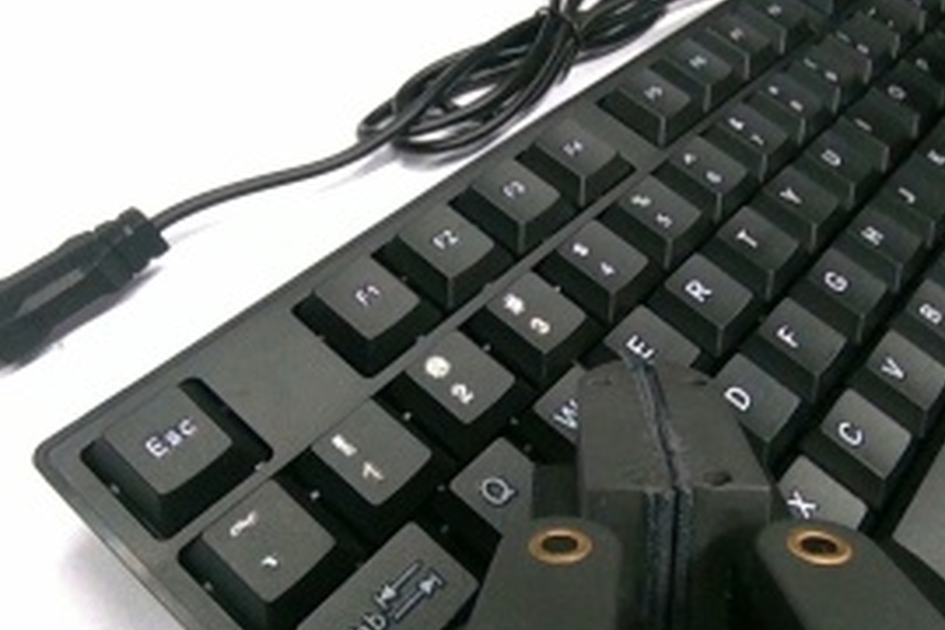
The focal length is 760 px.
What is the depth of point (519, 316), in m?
0.132
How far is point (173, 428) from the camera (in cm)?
11.0
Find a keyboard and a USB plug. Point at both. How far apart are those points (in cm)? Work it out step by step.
Keyboard: at (838, 211), depth ≈ 16.3 cm
USB plug: at (29, 306), depth ≈ 13.0 cm
Difference across the image ≈ 15.4 cm
Depth difference = 16.3 - 13.0 = 3.3 cm
Straight-line distance = √(difference across the image² + depth difference²) = √(15.4² + 3.3²) = 15.7 cm
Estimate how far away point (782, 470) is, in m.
0.130
